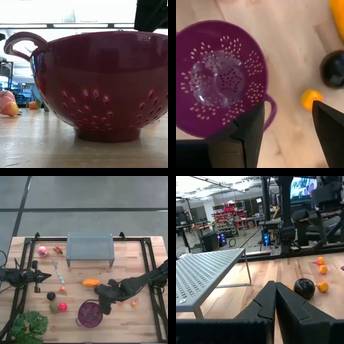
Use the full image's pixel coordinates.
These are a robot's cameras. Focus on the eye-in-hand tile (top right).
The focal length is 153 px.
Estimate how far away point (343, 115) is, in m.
0.08
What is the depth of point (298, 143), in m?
0.24
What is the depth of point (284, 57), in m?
0.25
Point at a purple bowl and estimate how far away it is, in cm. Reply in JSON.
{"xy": [180, 88], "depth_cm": 22.1}
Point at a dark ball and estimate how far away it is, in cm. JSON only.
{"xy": [342, 70], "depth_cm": 20.0}
